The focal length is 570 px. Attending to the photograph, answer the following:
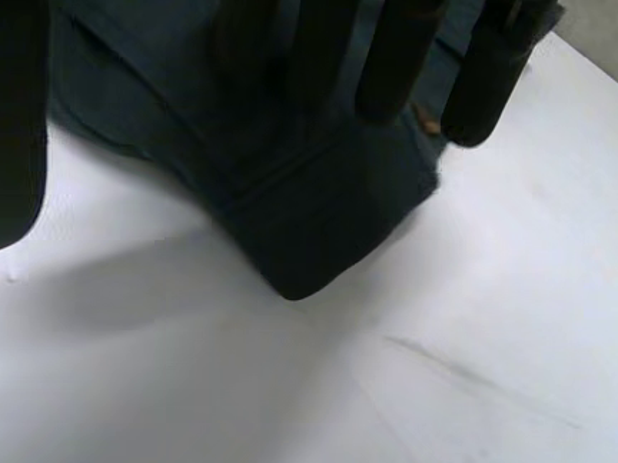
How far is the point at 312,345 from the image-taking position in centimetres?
17.9

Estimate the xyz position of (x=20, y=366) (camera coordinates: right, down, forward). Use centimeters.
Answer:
(-7.2, 3.4, 13.6)

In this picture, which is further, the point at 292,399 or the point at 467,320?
the point at 467,320

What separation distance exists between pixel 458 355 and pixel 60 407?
13.3 centimetres

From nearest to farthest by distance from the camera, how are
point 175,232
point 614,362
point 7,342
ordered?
point 7,342 < point 175,232 < point 614,362

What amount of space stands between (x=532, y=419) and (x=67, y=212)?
17.0cm

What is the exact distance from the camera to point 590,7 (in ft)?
1.967

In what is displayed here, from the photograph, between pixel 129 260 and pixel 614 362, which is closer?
pixel 129 260

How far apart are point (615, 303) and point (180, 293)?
208mm

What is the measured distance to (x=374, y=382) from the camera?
0.593ft

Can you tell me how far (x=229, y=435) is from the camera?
14.9 cm

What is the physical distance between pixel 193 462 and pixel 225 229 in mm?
79

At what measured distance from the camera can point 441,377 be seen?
0.195 m

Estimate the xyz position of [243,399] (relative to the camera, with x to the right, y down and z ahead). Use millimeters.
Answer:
(-18, 47, 157)

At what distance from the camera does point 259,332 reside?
0.173 meters

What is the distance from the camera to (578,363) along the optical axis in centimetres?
23.3

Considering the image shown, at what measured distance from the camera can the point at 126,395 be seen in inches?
5.64

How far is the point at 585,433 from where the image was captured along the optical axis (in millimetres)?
210

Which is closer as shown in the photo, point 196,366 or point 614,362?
point 196,366

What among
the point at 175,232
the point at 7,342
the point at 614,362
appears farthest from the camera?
the point at 614,362

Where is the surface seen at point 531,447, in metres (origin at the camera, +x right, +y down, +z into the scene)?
(0.072, 0.071, 0.194)

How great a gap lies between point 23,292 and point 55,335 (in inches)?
0.61

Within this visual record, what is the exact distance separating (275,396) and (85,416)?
0.053 m
